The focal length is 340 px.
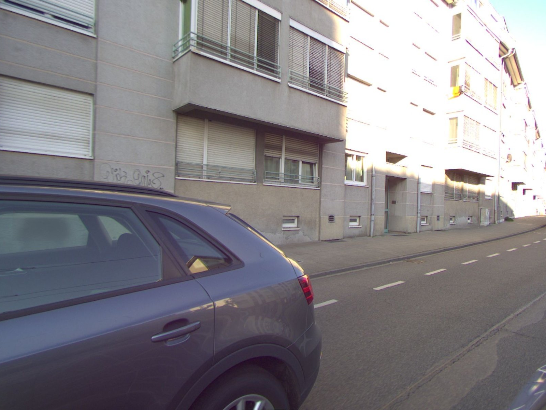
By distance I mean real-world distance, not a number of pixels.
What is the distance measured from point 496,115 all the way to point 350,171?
44.5 feet

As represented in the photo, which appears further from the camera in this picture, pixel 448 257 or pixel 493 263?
pixel 448 257

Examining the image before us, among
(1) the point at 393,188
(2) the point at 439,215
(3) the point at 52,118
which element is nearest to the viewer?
(3) the point at 52,118

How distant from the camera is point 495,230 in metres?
17.5

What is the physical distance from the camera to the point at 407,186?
51.5 ft

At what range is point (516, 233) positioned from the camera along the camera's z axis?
56.2 feet

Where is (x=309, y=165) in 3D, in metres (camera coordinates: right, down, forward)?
(1.30, -1.34, 11.92)

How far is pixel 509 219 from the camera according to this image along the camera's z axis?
25.9 m

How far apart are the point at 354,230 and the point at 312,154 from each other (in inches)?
139

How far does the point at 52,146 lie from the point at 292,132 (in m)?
6.57

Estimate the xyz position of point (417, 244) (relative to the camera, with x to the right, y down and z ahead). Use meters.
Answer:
(4.84, 1.28, 11.32)

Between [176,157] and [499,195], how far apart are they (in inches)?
957

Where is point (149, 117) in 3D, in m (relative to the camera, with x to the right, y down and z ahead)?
(-2.85, -1.96, 7.86)

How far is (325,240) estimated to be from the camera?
11533mm

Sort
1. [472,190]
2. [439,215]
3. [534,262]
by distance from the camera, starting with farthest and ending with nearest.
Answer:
1. [472,190]
2. [439,215]
3. [534,262]

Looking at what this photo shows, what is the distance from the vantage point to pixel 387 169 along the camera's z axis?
14.5 metres

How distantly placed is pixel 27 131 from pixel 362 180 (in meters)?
11.0

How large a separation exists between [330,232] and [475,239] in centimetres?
602

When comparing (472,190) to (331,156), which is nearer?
(331,156)

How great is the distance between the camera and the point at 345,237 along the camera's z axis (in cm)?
1252

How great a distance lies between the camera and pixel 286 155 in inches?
426

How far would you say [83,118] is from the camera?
23.3 ft
